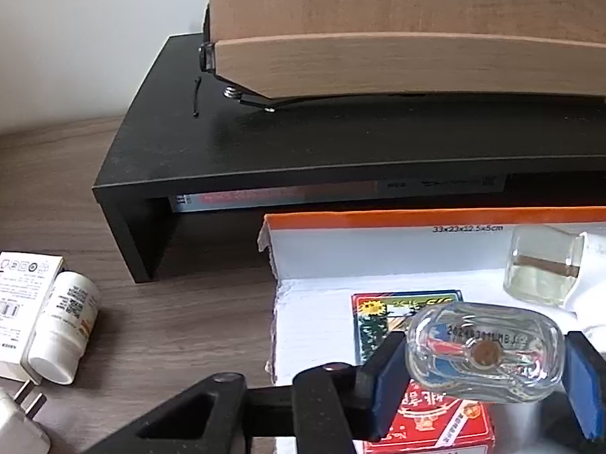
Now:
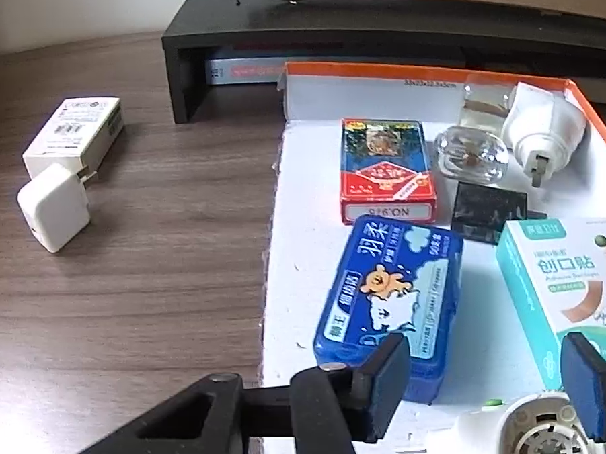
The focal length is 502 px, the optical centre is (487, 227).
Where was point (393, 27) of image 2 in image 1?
[415, 154]
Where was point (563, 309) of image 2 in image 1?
out of view
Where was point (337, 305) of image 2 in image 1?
out of view
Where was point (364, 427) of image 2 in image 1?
on the gripper
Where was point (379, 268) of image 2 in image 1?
out of view
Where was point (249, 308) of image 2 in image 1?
out of view
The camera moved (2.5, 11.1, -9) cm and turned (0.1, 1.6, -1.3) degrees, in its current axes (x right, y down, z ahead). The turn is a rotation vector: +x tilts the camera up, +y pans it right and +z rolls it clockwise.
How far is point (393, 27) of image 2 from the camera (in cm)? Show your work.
In image 1: (415, 154)
Lens distortion: too large to triangulate
Depth by eye ≈ 34.8 cm
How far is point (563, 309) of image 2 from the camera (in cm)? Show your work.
In image 1: out of view, so can't triangulate
Depth by eye ≈ 23.8 cm
